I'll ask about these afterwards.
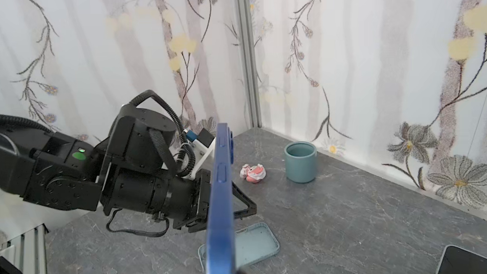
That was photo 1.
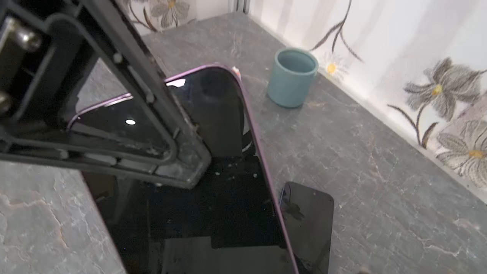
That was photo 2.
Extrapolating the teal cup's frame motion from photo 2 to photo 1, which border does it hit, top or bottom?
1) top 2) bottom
2
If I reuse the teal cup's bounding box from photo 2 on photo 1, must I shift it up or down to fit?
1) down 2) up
1
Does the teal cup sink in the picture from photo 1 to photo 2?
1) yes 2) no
2
